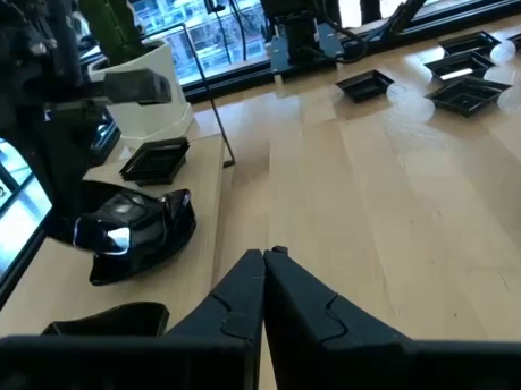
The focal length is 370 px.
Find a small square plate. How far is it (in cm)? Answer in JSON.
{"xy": [366, 85], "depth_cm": 53.5}
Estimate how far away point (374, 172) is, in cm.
38.9
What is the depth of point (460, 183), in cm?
33.9
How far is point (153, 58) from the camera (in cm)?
53.7
